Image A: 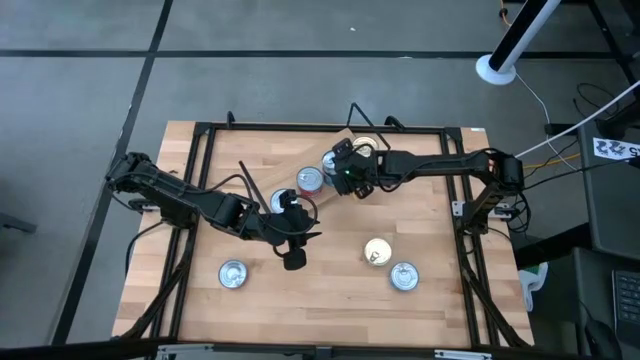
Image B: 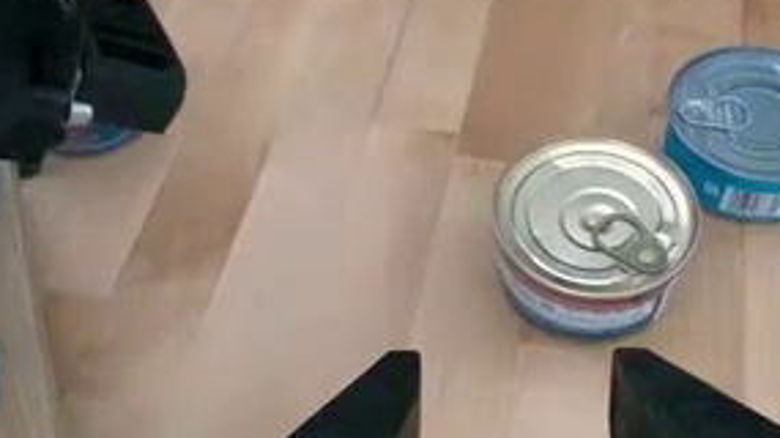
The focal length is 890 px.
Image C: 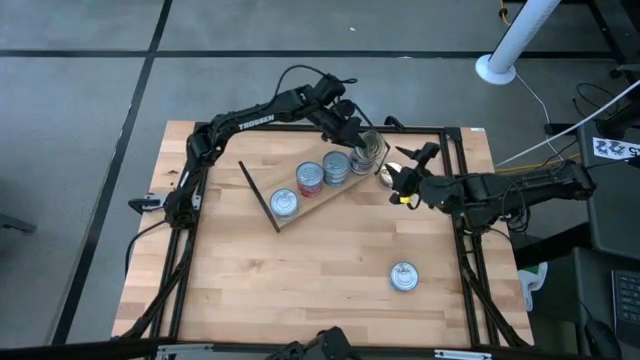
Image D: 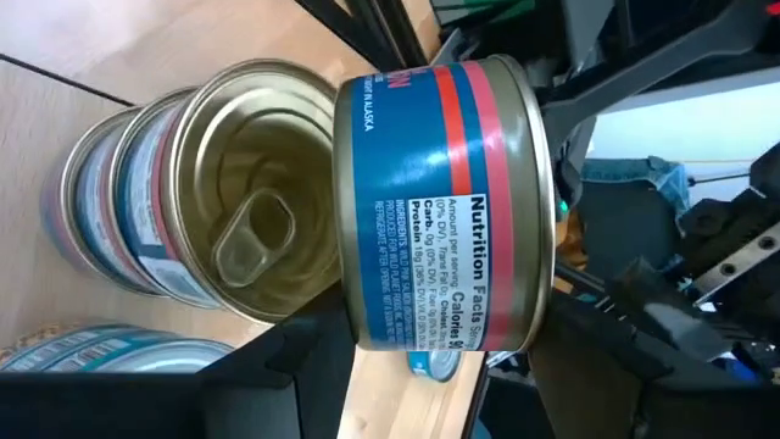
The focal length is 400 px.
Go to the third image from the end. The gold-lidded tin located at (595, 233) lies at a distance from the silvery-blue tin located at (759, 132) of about 10.3 centimeters.
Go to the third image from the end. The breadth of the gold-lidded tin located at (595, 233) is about 8.1 centimeters.
